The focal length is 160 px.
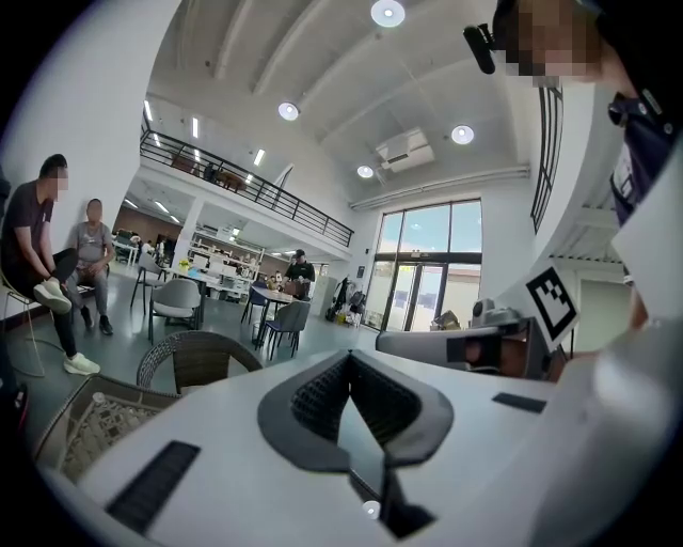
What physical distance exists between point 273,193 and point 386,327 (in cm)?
562.5

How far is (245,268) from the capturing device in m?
4.25

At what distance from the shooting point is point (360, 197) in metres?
6.58

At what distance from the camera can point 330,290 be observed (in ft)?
19.89

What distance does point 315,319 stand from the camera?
196.34 inches

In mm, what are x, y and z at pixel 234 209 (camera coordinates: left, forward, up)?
(2858, 3566, 1642)

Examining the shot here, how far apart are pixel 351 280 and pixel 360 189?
13.026 ft

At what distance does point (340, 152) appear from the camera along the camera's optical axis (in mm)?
4964

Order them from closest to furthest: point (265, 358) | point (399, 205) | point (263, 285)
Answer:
point (265, 358)
point (263, 285)
point (399, 205)

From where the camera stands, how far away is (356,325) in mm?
5162

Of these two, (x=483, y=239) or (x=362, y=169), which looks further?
(x=362, y=169)

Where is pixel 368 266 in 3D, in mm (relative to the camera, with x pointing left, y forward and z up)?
(-885, 5679, 223)

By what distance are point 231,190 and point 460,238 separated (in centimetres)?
683.3

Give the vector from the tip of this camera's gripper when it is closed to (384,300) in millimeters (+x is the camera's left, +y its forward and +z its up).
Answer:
(-1331, 5034, -865)

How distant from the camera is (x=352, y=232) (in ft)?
21.71

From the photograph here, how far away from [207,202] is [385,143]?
507.7cm

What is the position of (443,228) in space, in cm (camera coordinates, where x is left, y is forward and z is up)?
(-297.1, 427.2, 133.8)

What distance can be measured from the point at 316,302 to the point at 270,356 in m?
4.25

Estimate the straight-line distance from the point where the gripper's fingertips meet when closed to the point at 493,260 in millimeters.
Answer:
4562

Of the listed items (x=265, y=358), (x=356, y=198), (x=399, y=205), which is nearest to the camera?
(x=265, y=358)

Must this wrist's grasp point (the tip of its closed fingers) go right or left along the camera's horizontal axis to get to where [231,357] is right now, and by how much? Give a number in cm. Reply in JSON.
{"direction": "left", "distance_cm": 57.4}

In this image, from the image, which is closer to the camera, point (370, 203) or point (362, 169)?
point (362, 169)

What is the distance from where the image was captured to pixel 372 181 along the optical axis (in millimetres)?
6031

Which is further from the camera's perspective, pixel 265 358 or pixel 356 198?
pixel 356 198

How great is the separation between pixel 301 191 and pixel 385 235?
342.0 centimetres

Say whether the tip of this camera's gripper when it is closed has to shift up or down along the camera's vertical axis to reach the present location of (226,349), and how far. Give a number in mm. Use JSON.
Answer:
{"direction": "down", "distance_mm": 328}

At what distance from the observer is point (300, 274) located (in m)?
3.09
